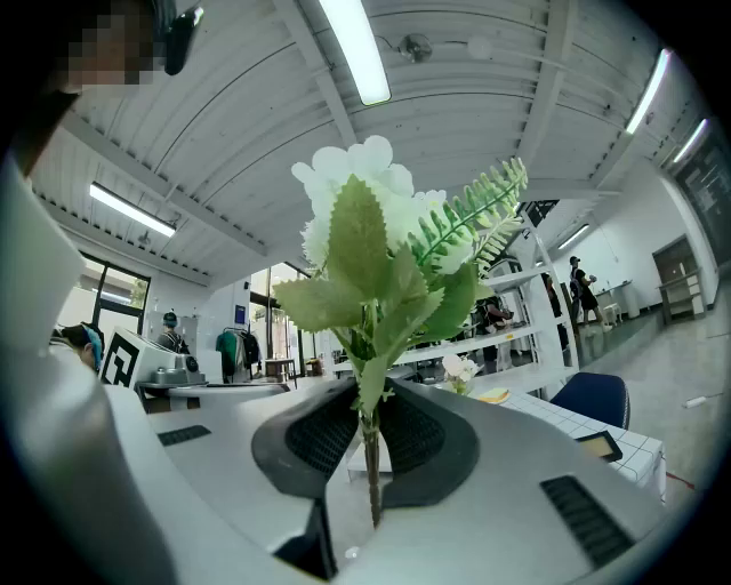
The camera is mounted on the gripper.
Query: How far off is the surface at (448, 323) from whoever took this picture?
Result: about 0.11 metres
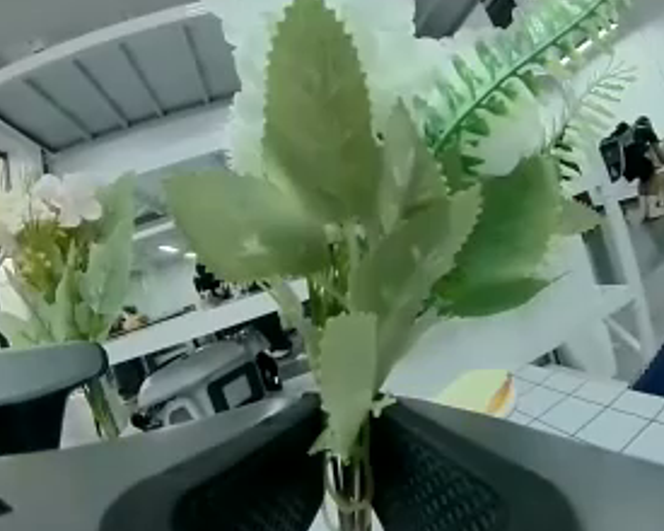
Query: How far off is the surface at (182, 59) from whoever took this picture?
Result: about 1.09 metres
